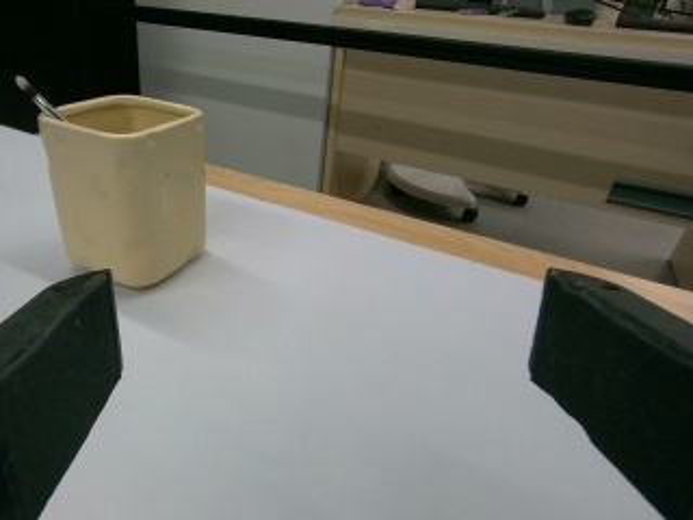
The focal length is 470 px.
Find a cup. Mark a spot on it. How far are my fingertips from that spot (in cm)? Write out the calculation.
Where the fingertips would meet: at (322, 286), depth ≈ 11.2 cm
Cup: at (126, 187), depth ≈ 27.2 cm
Ahead = object depth − fingertip depth = 27.2 − 11.2 = 16.0 cm
Right of the fingertips ≈ -10.0 cm
Down from the fingertips ≈ -4.8 cm
Total distance = √(ahead² + right² + down²) = √(16.0² + (-10.0)² + (-4.8)²) = 19.5 cm
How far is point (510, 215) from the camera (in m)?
1.940
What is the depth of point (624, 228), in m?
1.893
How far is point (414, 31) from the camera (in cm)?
120.1
